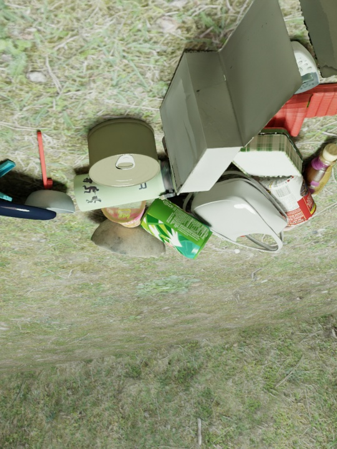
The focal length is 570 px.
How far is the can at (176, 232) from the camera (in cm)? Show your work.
Edge pixels: (146, 210), (203, 247)
Real size across the view ≈ 14.8 cm
Apparent size = sqrt((203 - 146)^2 + (247 - 210)^2) = 68 px
Distance from the camera = focal length * real size / apparent size = 570 * 14.8 / 68 = 124.1 cm
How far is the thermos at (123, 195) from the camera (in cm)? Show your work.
Edge pixels: (74, 195), (171, 179)
Real size across the view ≈ 19.9 cm
Apparent size = sqrt((171 - 74)^2 + (195 - 179)^2) = 98 px
Distance from the camera = focal length * real size / apparent size = 570 * 19.9 / 98 = 115.7 cm
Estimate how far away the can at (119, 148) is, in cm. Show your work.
Edge pixels: (88, 152), (156, 152)
Real size across the view ≈ 12.4 cm
Apparent size = 156 - 88 = 68 px
Distance from the camera = focal length * real size / apparent size = 570 * 12.4 / 68 = 103.9 cm
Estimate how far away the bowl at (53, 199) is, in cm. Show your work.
Edge pixels: (27, 197), (75, 209)
Real size across the view ≈ 10.4 cm
Apparent size = sqrt((75 - 27)^2 + (209 - 197)^2) = 49 px
Distance from the camera = focal length * real size / apparent size = 570 * 10.4 / 49 = 121.0 cm
